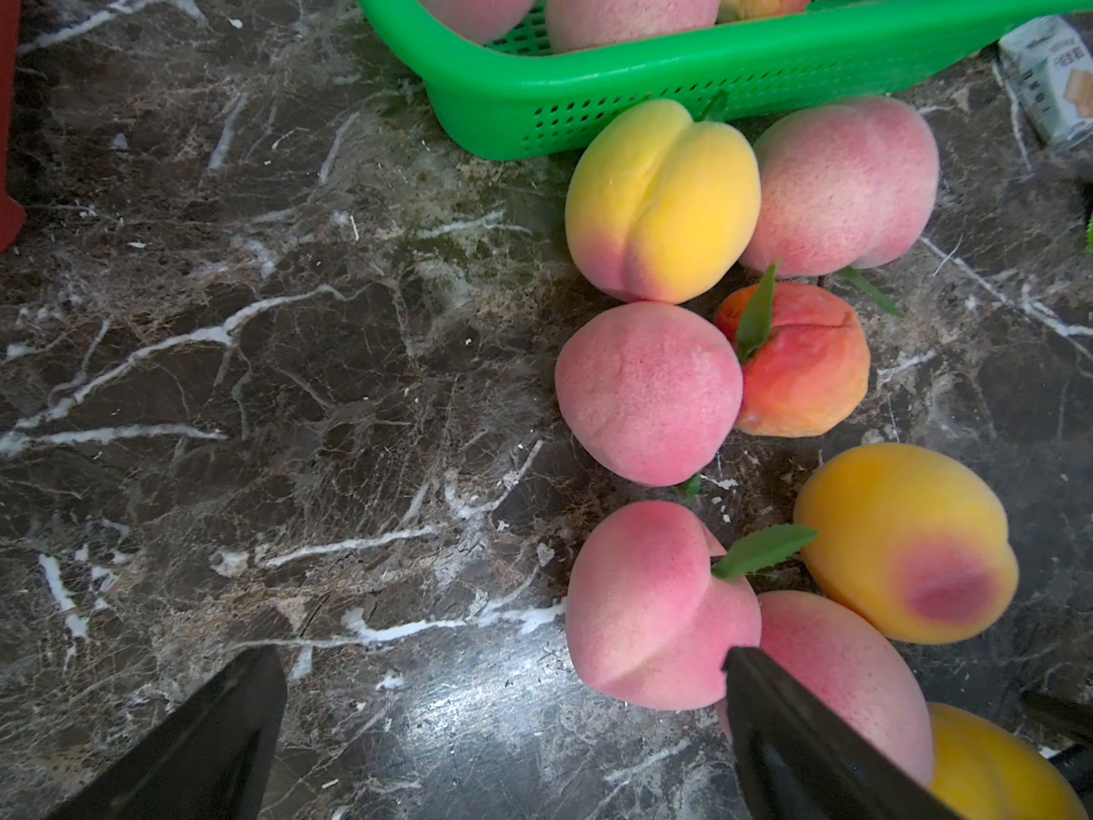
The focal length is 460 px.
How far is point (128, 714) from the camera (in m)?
0.206
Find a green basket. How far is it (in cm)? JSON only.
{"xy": [831, 46], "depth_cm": 17.0}
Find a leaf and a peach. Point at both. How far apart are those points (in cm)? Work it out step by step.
Leaf: pixel (758, 314), depth ~ 20.2 cm
Peach: pixel (908, 553), depth ~ 18.4 cm
Offset across the image ~ 10.6 cm
Depth offset = 20.2 - 18.4 = 1.8 cm
Total distance = sqrt(offset across the image**2 + depth offset**2) = sqrt(10.6**2 + 1.8**2) = 10.8 cm
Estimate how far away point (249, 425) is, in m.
0.223
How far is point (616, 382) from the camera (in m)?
0.185
